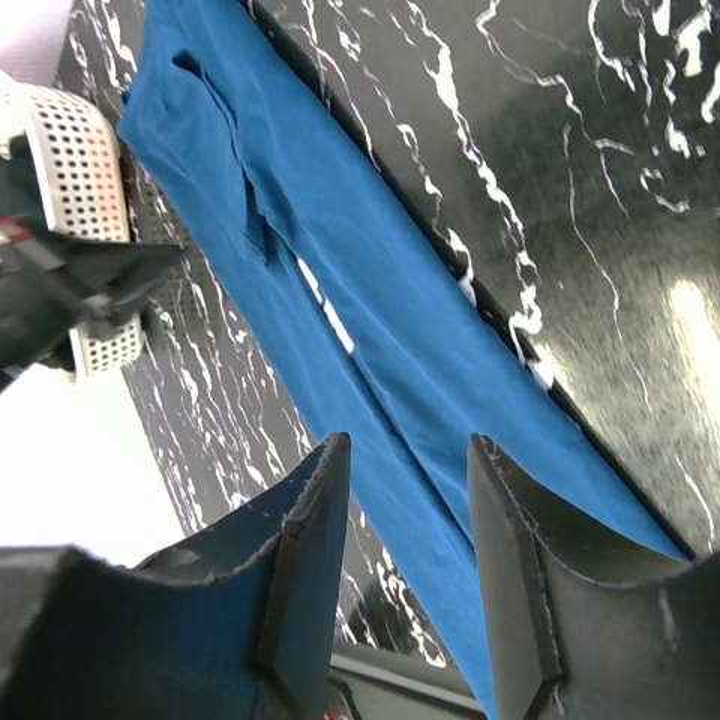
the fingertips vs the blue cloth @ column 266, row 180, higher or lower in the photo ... lower
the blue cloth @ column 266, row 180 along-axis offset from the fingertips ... 28.4 centimetres
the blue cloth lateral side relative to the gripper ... left
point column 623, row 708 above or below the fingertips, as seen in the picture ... below
